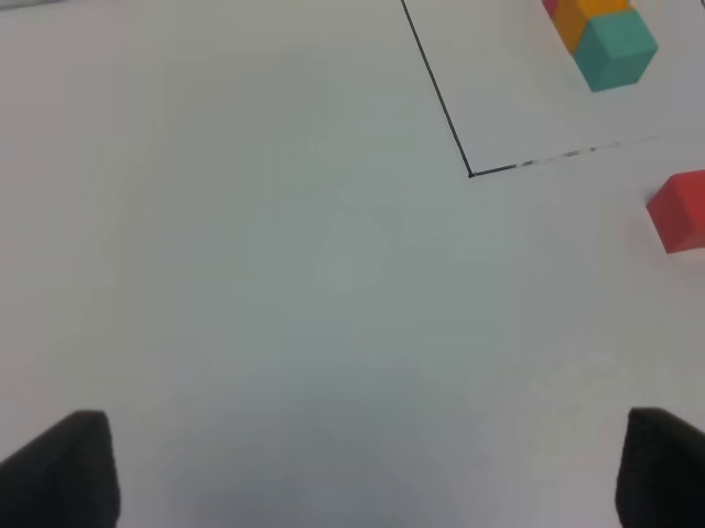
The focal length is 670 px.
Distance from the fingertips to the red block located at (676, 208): 14.7 inches.
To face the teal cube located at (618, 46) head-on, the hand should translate 7.2 inches to the right and 1.3 inches up.
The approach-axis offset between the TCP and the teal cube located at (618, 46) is 15.7 inches.
